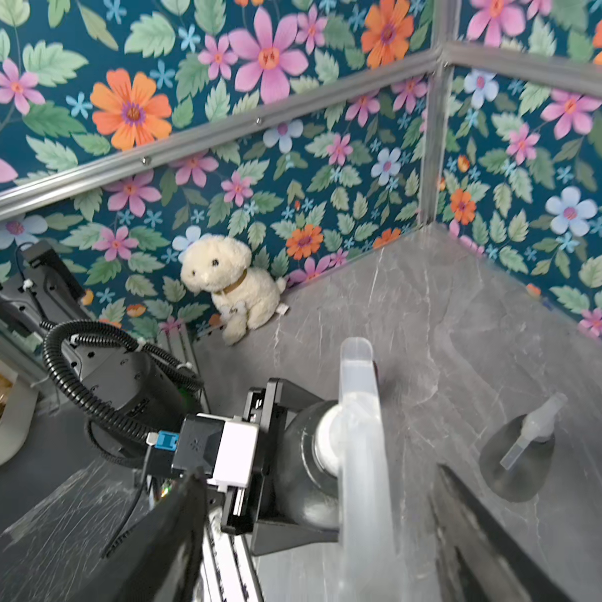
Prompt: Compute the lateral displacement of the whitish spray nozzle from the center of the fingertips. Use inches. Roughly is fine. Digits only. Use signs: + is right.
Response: +10

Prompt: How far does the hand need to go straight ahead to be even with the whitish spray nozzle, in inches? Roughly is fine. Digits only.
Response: 9

